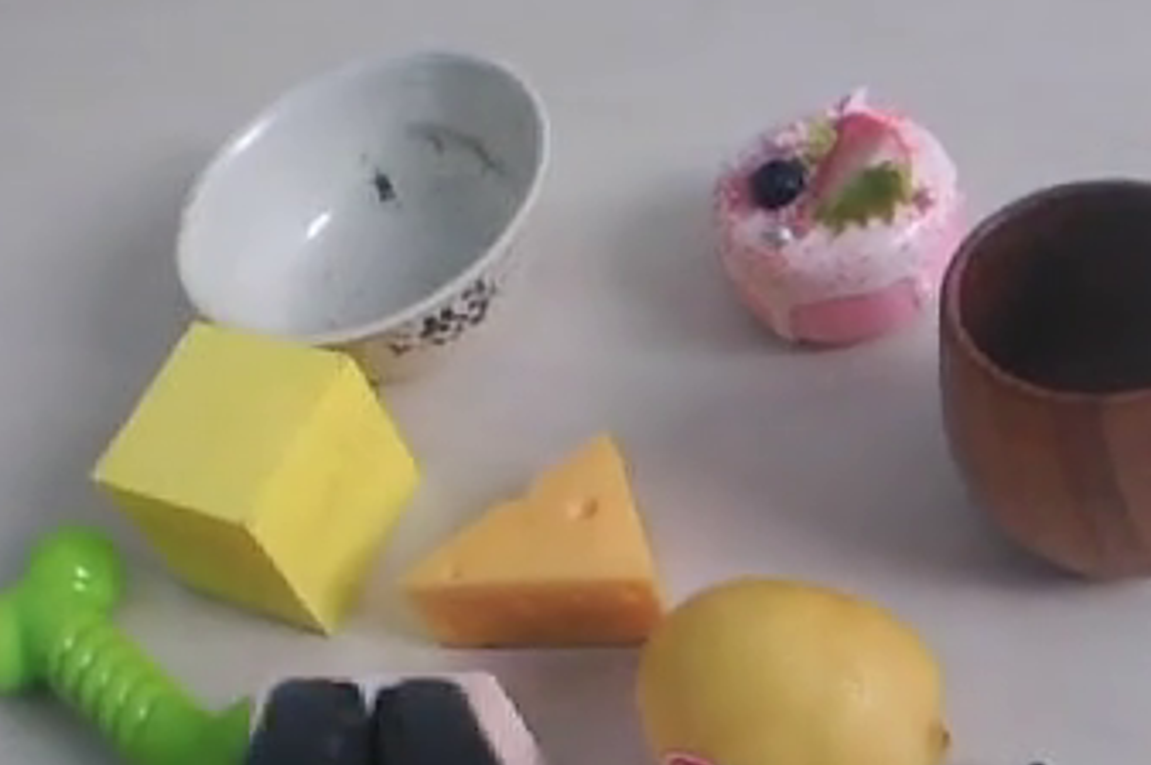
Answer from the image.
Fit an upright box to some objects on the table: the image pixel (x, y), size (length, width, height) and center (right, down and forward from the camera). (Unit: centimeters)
- yellow cube: [268, 476]; [6.5, 6.1, 6.0]; [-9.2, 3.2, 49.3] cm

